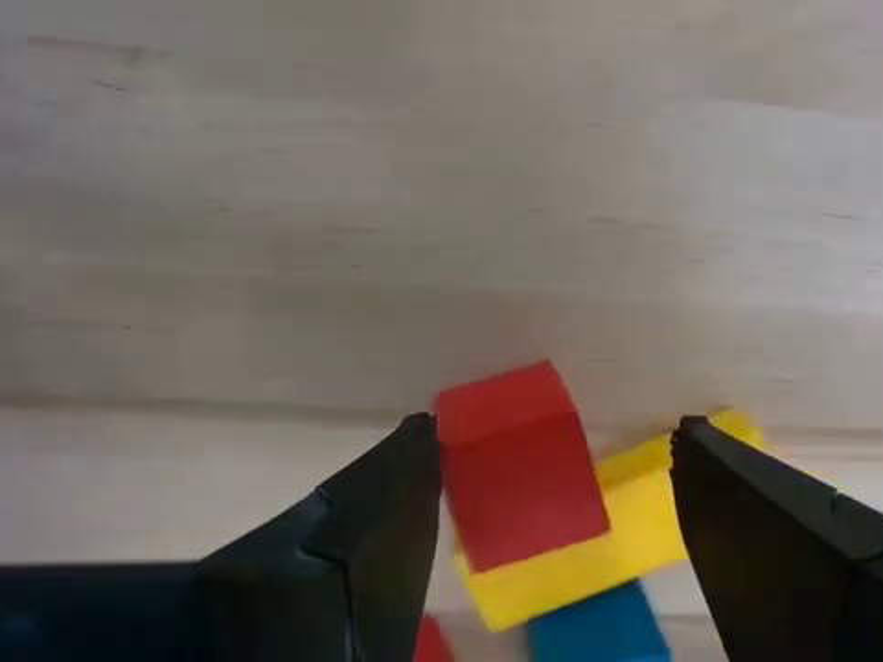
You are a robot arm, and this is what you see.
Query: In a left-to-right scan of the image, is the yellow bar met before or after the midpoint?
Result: After
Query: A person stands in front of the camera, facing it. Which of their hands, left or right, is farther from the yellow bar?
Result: Right
